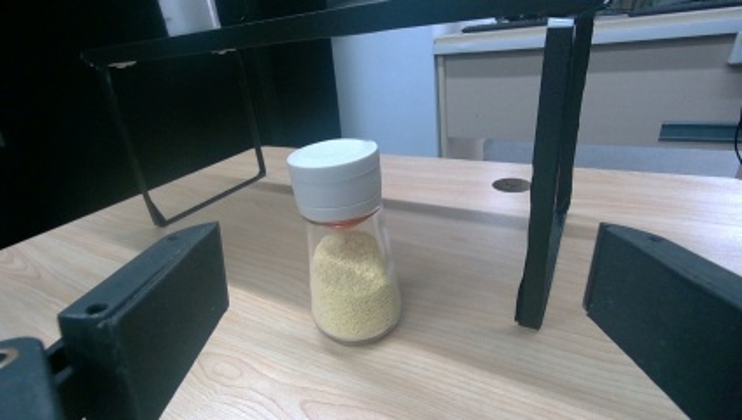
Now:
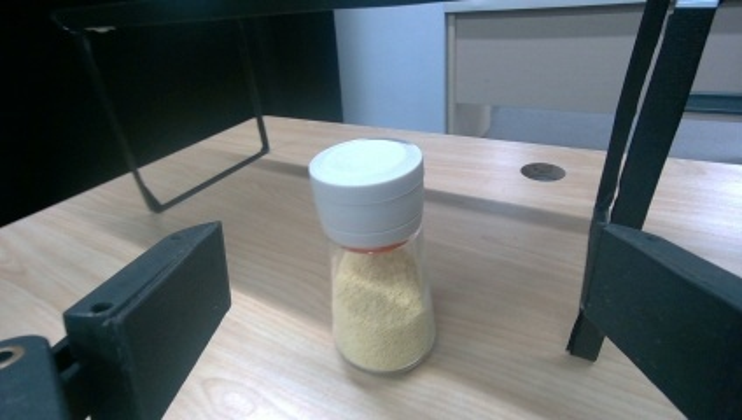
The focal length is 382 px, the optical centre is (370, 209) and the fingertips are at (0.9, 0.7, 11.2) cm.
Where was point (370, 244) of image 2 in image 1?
[335, 217]
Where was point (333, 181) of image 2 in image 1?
[305, 165]
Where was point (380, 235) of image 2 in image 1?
[343, 209]
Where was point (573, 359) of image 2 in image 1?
[521, 329]
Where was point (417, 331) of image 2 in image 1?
[381, 301]
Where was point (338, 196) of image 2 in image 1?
[309, 177]
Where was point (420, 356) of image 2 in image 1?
[387, 327]
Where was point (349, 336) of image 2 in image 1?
[323, 307]
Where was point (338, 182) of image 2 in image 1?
[309, 166]
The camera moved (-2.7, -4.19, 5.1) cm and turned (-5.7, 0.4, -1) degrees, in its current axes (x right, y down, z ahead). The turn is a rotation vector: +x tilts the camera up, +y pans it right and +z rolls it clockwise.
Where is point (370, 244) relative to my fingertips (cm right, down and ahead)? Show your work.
Same point in image 1: (335, 217)
Lens distortion: small
Without the rotation = (335, 217) rotated by (5.7, -0.4, 1) degrees = (332, 178)
Shift in y = 178 − 244 = -66 px
Pixels from centre = 178 − 209 = -31 px
Depth = (focal length × move down − pixels from centre × move ahead) / shift = (382 × (-4.19) − (-31) × 5.1) / (-66) = (-1600.58 − (-158.1)) / (-66) = -1442.48 / (-66) = 21.9 cm
Right of the camera = (x − centre x) × depth / focal length = (370 − 370) × 21.9 / 382 = 0.0 cm
Down from the camera = (y − centre y) × depth / focal length = (244 − 209) × 21.9 / 382 = 2.0 cm
Offset = (right, down, depth) − fingertips = (0.0, 2.0, 21.9) − (0.9, 0.7, 11.2) = (-0.9, 1.3, 10.7) cm
Between the fingers? no
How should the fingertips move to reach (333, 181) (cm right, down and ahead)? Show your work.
Same point in image 1: (305, 165)
Lens distortion: small
Without the rotation = (305, 165) rotated by (5.7, -0.4, 1) degrees = (302, 125)
Shift in y = 125 − 181 = -56 px
Pixels from centre = 125 − 209 = -84 px
Depth = (focal length × move down − pixels from centre × move ahead) / shift = (382 × (-4.19) − (-84) × 5.1) / (-56) = (-1600.58 − (-428.4)) / (-56) = -1172.18 / (-56) = 20.9 cm
Right of the camera = (x − centre x) × depth / focal length = (333 − 370) × 20.9 / 382 = -2.0 cm
Down from the camera = (y − centre y) × depth / focal length = (181 − 209) × 20.9 / 382 = -1.5 cm
Offset = (right, down, depth) − fingertips = (-2.0, -1.5, 20.9) − (0.9, 0.7, 11.2) = (-2.9, -2.2, 9.7) cm
Between the fingers? no
